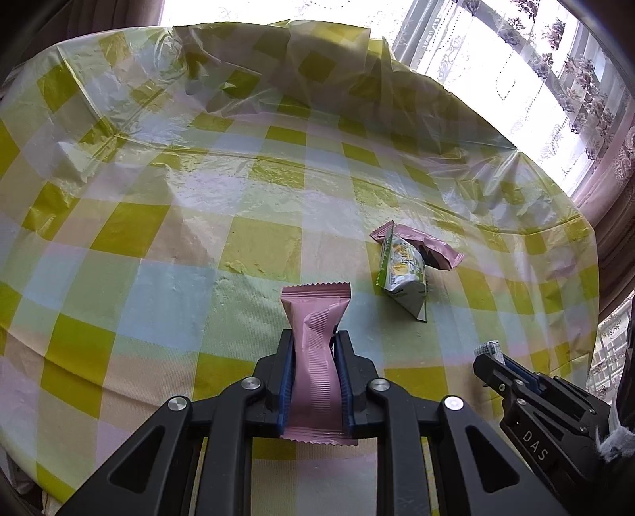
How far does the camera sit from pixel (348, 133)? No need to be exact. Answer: Estimated at 15 inches.
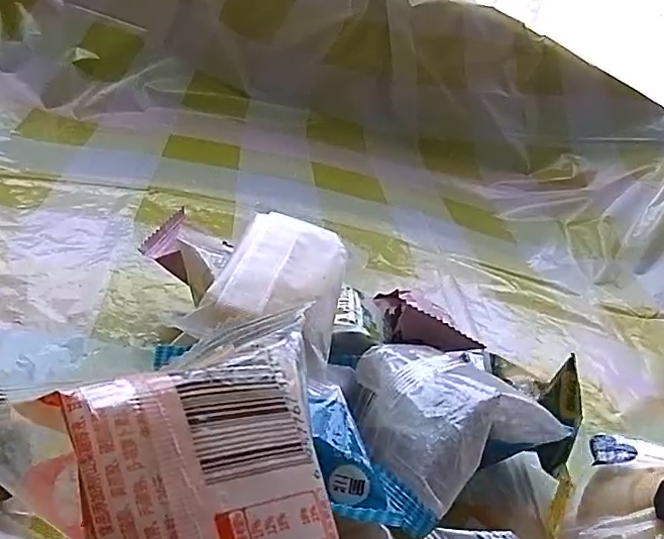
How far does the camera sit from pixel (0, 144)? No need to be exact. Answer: Estimated at 15 inches.
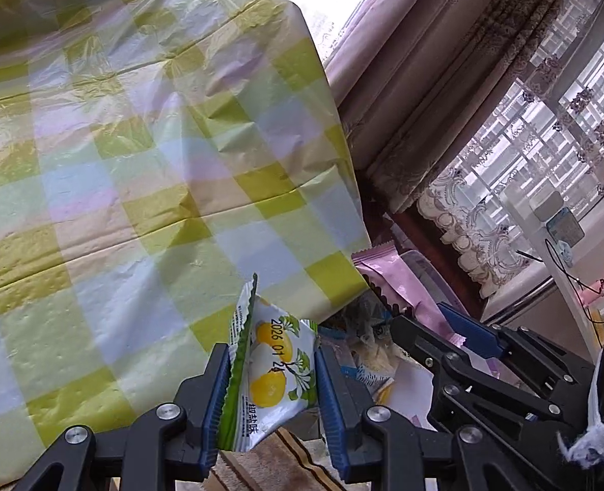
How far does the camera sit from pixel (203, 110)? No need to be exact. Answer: Estimated at 12 inches.
